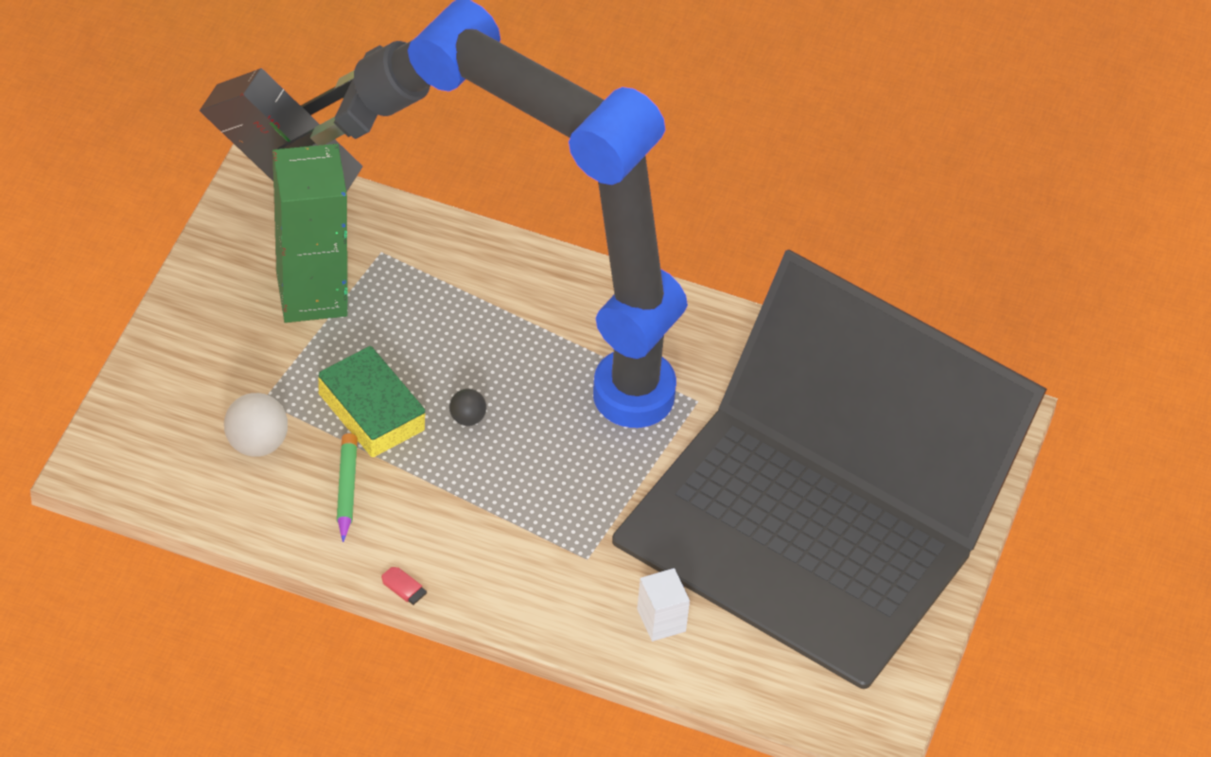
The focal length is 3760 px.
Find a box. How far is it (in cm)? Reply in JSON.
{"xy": [310, 232], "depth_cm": 393.6}
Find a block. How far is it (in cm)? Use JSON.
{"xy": [663, 605], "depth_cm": 377.9}
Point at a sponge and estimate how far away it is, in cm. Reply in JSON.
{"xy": [371, 401], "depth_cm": 394.4}
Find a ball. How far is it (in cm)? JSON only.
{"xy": [467, 407], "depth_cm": 394.6}
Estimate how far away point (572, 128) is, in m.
3.733
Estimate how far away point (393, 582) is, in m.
3.837
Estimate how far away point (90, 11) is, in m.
5.260
